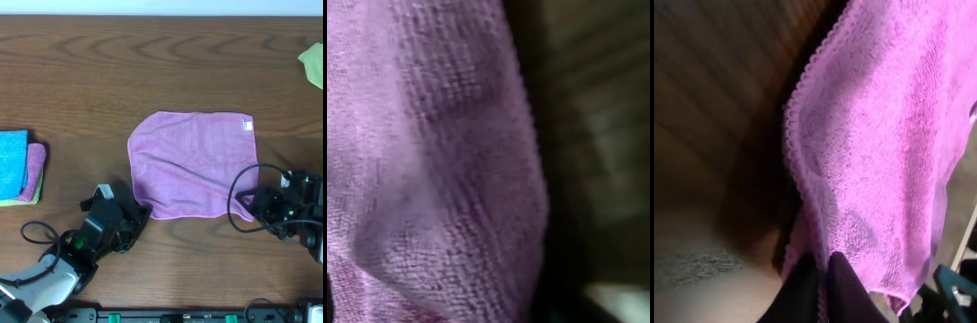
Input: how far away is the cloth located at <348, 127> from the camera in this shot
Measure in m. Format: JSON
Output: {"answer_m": 0.118}
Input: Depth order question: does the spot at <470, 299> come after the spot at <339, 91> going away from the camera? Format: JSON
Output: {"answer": false}
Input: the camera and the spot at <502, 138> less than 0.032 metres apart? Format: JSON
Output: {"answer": false}
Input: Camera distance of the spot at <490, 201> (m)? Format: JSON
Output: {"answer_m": 0.074}
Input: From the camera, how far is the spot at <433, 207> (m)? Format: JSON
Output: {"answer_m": 0.075}
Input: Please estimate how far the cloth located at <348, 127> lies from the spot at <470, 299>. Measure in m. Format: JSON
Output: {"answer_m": 0.072}
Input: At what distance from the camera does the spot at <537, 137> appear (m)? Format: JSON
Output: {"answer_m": 0.086}
